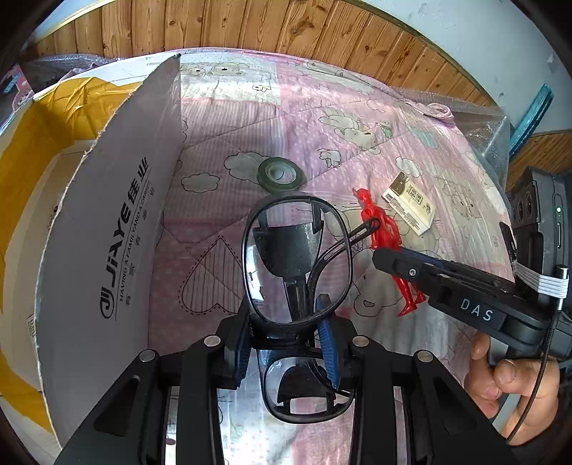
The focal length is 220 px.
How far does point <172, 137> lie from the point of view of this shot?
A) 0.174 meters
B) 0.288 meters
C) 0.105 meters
A
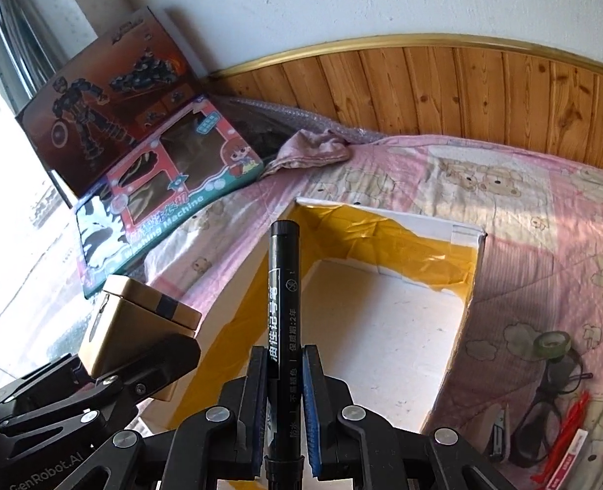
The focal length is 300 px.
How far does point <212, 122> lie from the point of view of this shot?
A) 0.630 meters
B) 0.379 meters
A
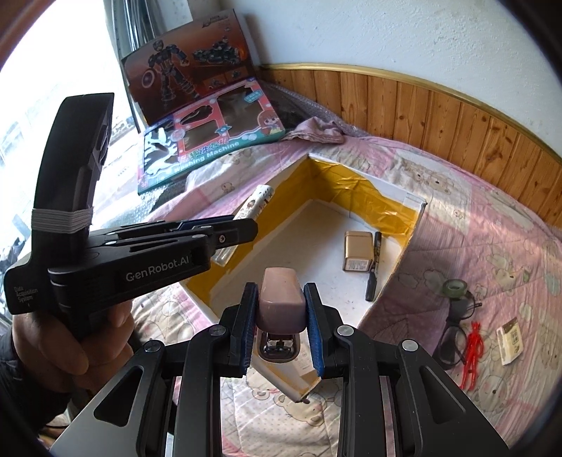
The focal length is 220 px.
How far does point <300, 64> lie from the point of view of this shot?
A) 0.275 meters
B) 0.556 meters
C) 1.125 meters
B
